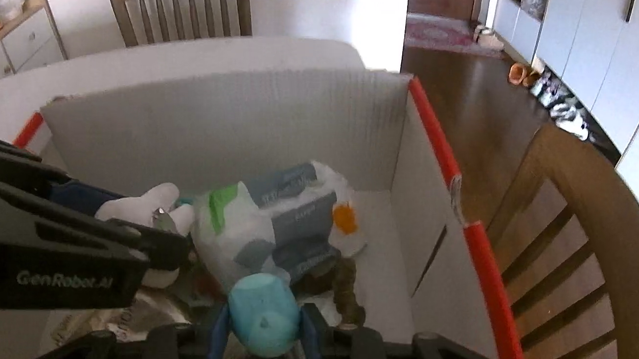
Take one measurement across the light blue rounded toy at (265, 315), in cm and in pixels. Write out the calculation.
Actual size ≈ 3.4 cm
Edge pixels: (256, 274), (274, 357)
Apparent size = √((274 − 256)² + (357 − 274)²) = 85 px
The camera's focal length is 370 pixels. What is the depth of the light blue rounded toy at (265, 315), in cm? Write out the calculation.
Depth = focal length × actual size / apparent size = 370 × 3.4 / 85 = 14.8 cm
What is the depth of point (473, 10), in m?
2.20
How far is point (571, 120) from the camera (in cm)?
140.9
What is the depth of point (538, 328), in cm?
36.0
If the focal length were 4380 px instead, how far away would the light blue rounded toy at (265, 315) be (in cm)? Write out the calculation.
Depth = focal length × actual size / apparent size = 4380 × 3.4 / 85 = 175.2 cm
